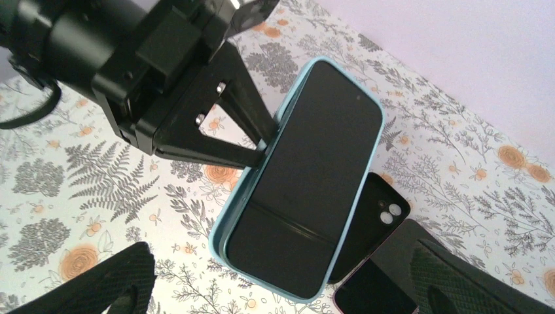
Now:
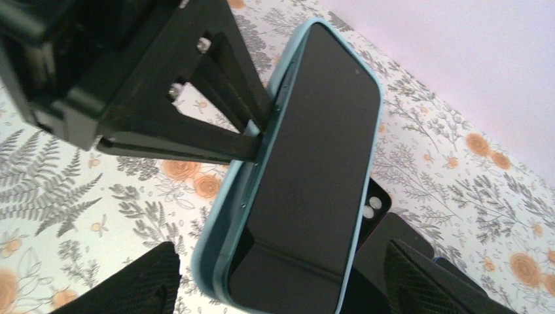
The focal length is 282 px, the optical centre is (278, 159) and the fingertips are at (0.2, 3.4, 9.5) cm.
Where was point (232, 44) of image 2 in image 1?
[243, 84]
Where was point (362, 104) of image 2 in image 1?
[363, 124]
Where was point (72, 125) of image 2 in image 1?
[139, 140]
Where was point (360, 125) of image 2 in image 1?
[360, 141]
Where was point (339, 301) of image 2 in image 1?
[329, 266]
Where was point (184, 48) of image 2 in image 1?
[207, 92]
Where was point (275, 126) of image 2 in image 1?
[274, 142]
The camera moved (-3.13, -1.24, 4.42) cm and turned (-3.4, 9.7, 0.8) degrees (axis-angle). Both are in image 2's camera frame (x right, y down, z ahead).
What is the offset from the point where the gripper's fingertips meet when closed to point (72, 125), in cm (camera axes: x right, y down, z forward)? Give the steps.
Same point in image 1: (139, 140)
Lens distortion: small
With the camera's turn undone = (139, 140) rotated by (3.4, -9.7, -0.8) degrees = (72, 123)
Disparity in y = 123 - 125 = -2 px, too small to triangulate
Estimated depth ~ 8.8 cm
Right of the camera = (x - centre x) * depth / focal length = (72 - 278) * 8.8 / 282 = -6.4 cm
Down from the camera = (y - centre y) * depth / focal length = (125 - 159) * 8.8 / 282 = -1.1 cm
Offset = (right, down, depth) - fingertips = (-6.4, -1.1, 8.8) - (0.2, 3.4, 9.5) = (-6.6, -4.5, -0.7) cm
Between the fingers? no
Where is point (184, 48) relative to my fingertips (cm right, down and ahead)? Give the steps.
Same point in image 1: (207, 92)
Lens distortion: small
With the camera's turn undone = (207, 92) rotated by (3.4, -9.7, -0.8) degrees = (151, 71)
Disparity in x = 151 - 184 = -33 px
Pixels from centre = 151 - 278 = -127 px
Depth = (focal length * move right - pixels from centre * move ahead) / disparity = (282 * (-3.13) - (-127) * 4.42) / (-33) = (-882.66 - (-561.34)) / (-33) = -321.32 / (-33) = 9.7 cm
Right of the camera = (x - centre x) * depth / focal length = (184 - 278) * 9.7 / 282 = -3.2 cm
Down from the camera = (y - centre y) * depth / focal length = (48 - 159) * 9.7 / 282 = -3.8 cm
Offset = (right, down, depth) - fingertips = (-3.2, -3.8, 9.7) - (0.2, 3.4, 9.5) = (-3.4, -7.2, 0.2) cm
Between the fingers? no
